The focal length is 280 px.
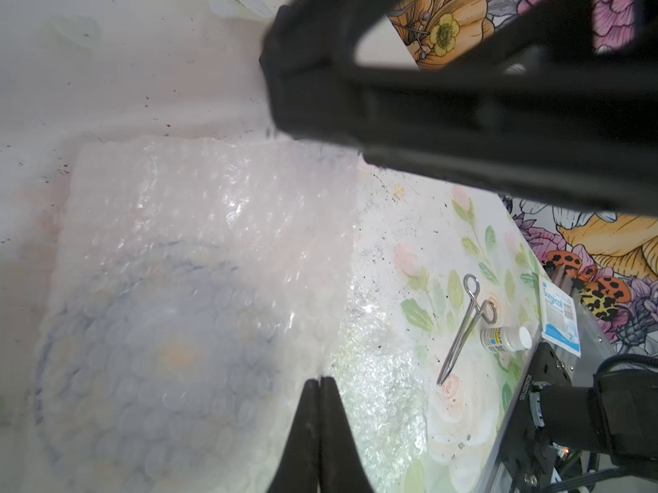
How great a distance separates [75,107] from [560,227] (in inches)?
28.75

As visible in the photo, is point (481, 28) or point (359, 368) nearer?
point (359, 368)

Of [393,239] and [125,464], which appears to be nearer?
[125,464]

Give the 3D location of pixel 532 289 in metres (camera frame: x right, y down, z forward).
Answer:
(0.340, 0.066, 0.480)

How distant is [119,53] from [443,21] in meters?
0.58

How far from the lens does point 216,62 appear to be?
0.920 ft

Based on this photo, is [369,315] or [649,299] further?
[649,299]

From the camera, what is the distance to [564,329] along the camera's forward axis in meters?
0.47

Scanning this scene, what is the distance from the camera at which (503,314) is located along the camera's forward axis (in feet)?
1.32

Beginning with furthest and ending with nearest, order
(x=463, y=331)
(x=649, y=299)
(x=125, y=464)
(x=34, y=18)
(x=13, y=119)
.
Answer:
1. (x=649, y=299)
2. (x=463, y=331)
3. (x=34, y=18)
4. (x=13, y=119)
5. (x=125, y=464)

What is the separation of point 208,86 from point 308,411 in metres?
0.29

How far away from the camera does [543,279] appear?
0.51m

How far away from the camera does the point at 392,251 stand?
0.32 meters

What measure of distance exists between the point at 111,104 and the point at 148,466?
0.769ft

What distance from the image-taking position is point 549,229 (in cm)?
56.8

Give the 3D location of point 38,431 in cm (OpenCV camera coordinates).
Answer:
(-15.1, 9.0, 14.4)

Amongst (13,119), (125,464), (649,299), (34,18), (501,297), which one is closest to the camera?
(125,464)

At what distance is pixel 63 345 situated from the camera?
15.6 centimetres

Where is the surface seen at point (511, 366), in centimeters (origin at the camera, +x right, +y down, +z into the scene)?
(23.5, 14.5, 37.3)

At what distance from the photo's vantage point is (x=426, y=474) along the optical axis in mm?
254

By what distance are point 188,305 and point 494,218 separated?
500 millimetres

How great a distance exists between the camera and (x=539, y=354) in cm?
40.7

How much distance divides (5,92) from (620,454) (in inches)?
23.01
